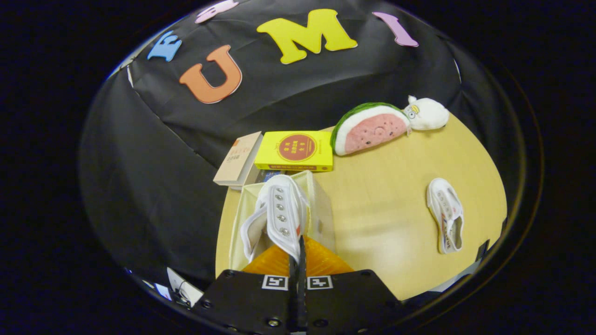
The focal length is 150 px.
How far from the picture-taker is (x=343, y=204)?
16.19 inches

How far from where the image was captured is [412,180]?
0.354 meters

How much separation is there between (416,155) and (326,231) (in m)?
0.401

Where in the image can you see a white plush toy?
(426, 113)

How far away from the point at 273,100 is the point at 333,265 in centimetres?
72.8

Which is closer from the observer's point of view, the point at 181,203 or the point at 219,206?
the point at 181,203

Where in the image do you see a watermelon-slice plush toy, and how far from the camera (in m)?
(370, 128), 0.415 m

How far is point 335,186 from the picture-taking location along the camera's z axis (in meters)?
0.461

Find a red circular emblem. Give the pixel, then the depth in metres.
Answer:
(294, 150), 0.511 metres

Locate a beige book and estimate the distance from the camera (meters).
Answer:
[238, 158], 0.555 meters

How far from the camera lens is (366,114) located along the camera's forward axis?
1.335 feet

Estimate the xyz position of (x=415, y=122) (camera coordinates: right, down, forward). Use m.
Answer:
(0.419, -0.205, 0.408)

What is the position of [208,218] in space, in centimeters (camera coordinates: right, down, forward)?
(-60.8, 35.7, 78.3)

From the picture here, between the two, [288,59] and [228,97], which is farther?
[228,97]

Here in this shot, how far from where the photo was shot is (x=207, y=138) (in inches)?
29.92

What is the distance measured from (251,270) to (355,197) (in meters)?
0.383

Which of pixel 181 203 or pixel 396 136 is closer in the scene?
pixel 396 136

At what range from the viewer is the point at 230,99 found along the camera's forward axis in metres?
0.599

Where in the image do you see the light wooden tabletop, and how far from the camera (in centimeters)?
[382, 200], 36.6 centimeters

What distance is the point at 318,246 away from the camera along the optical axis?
11.7cm

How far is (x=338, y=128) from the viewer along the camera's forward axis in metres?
0.454

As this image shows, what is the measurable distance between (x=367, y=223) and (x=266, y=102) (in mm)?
695
